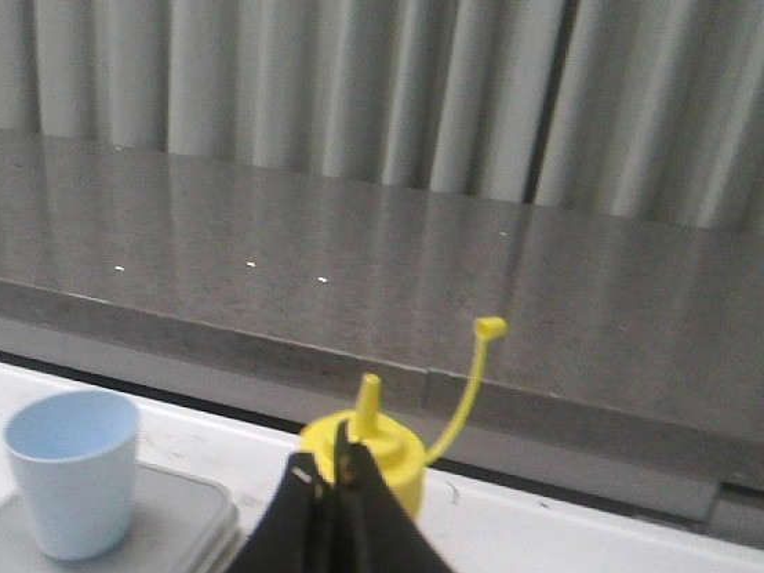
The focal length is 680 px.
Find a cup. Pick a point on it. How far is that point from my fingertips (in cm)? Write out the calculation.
Where the fingertips would meet: at (336, 502), depth ~ 11.7 cm
Cup: at (69, 441), depth ~ 42.2 cm
Ahead = object depth - fingertip depth = 42.2 - 11.7 = 30.5 cm
Right of the fingertips ~ -15.7 cm
Down from the fingertips ~ 4.6 cm
Total distance = sqrt(ahead**2 + right**2 + down**2) = sqrt(30.5**2 + (-15.7)**2 + 4.6**2) = 34.6 cm
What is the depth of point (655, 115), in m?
0.987
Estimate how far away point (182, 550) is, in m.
0.425
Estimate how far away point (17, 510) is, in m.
0.451
